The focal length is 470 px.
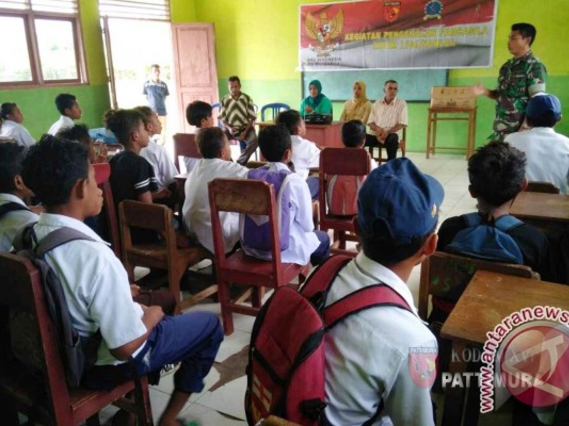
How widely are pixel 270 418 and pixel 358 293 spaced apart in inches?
10.9

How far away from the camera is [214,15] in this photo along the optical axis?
842cm

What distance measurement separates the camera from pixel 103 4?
696 cm

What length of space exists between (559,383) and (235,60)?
8214 millimetres

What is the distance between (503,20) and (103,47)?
5.65 metres

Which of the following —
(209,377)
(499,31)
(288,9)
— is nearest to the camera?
(209,377)

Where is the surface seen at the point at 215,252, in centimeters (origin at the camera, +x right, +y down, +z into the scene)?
(-34, 19, 230)

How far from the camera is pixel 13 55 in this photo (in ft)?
19.9

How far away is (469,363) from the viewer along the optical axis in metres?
1.21

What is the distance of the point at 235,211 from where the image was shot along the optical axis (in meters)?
2.14

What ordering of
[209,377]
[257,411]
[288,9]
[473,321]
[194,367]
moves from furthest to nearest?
[288,9] → [209,377] → [194,367] → [473,321] → [257,411]

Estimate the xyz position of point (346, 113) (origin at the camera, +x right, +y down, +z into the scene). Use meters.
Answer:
(0.77, -1.24, 5.87)

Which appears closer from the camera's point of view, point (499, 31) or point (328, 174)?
point (328, 174)

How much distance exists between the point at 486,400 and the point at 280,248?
1223 millimetres

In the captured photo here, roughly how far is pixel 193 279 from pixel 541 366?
2325 mm

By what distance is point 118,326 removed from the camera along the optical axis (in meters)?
1.26

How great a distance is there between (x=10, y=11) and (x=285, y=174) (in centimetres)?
546

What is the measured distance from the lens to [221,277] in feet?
7.53

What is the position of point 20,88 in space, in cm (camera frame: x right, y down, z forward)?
(-339, -160, 608)

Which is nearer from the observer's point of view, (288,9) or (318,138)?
(318,138)

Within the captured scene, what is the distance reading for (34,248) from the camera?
4.15ft

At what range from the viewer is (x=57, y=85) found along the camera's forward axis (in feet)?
21.3

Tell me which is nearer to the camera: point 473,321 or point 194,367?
point 473,321
